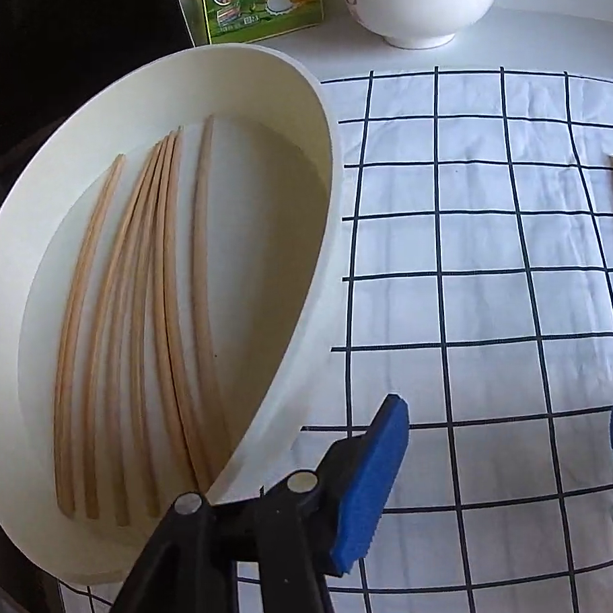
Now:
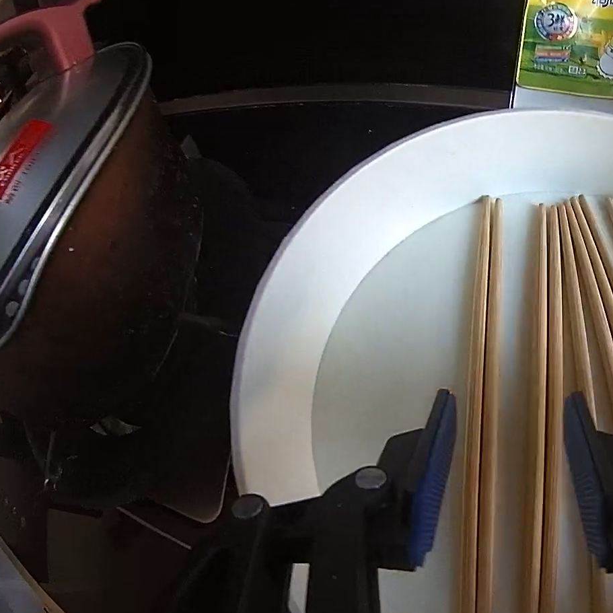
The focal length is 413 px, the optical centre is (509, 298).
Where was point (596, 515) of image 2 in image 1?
on the gripper
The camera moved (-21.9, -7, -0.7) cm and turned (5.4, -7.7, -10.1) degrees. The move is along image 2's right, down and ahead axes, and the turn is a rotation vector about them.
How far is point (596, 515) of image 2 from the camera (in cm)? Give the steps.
Same point in image 1: it moves with the camera, so can't triangulate
Depth by eye ≈ 7.7 cm
